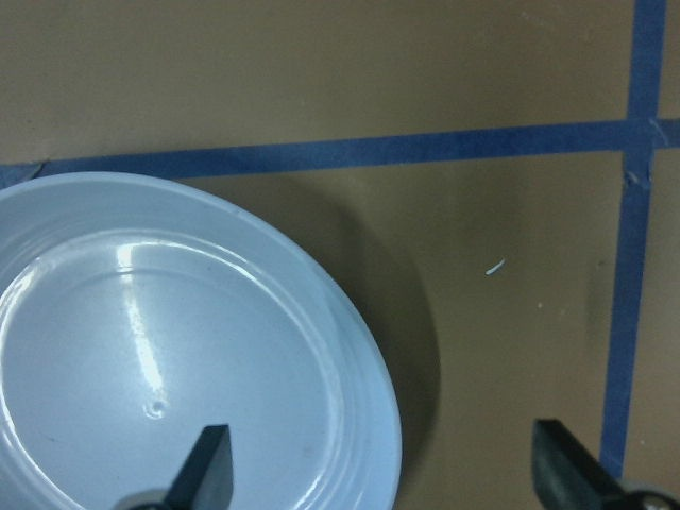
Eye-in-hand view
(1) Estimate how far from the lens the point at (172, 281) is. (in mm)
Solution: 191
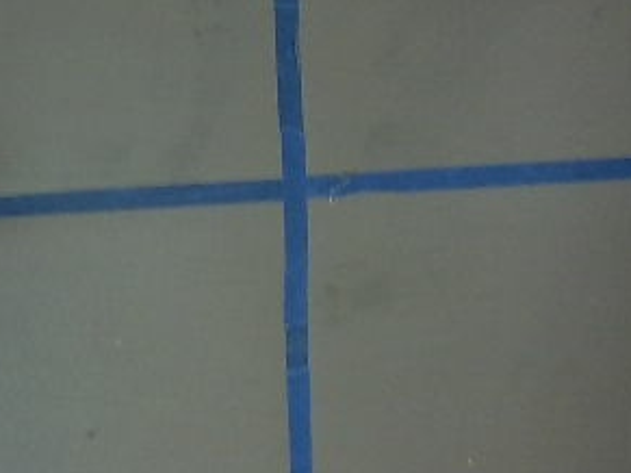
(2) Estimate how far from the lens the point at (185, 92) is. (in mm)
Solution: 408
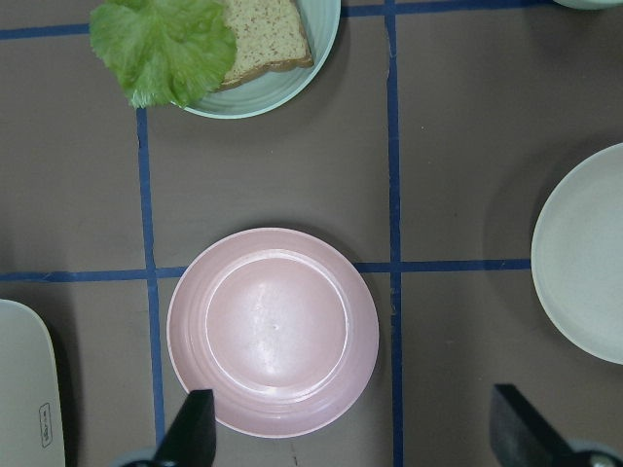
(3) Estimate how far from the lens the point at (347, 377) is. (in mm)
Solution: 435
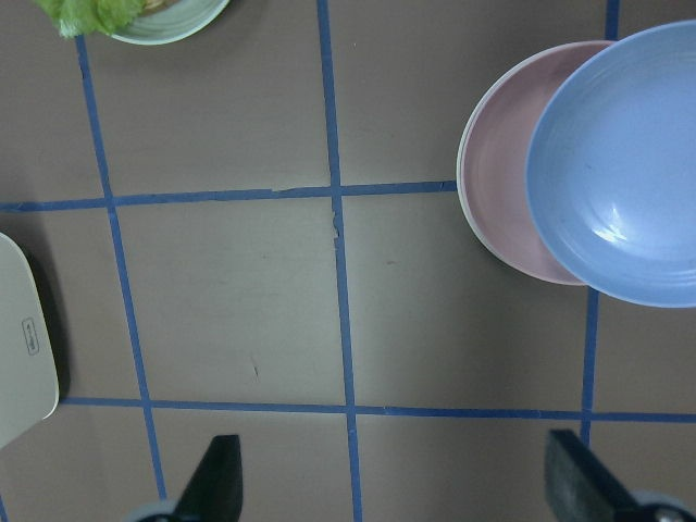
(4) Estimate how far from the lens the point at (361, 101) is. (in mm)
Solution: 463
